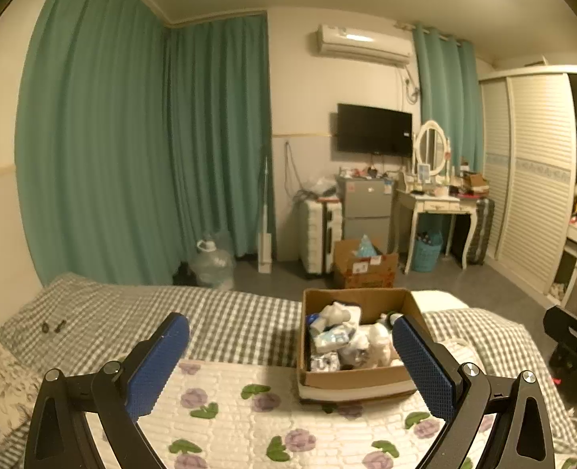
Q1. which is deeper the white suitcase seen at [321, 233] or the flowered quilt seen at [291, 436]
A1. the white suitcase

Q2. Range to the dressing table seen at [434, 207]? Report lengths in meters.
A2. 1.74m

Q3. i need the depth for the air conditioner seen at [363, 44]
Report lengths in meters.
A3. 1.54m

Q4. So how far away from us is the bed seen at [132, 313] in this picture? Report lengths in meters.
A4. 0.50m

Q5. What's the distance from my viewpoint to the surface at [142, 125]? Report lengths in meters.
A5. 1.41m

Q6. Which of the two, the surface at [261, 390] or the surface at [127, 169], is further from the camera?
A6. the surface at [127, 169]

Q7. Camera distance of the surface at [366, 130]? Report lengths in meters.
A7. 1.89m

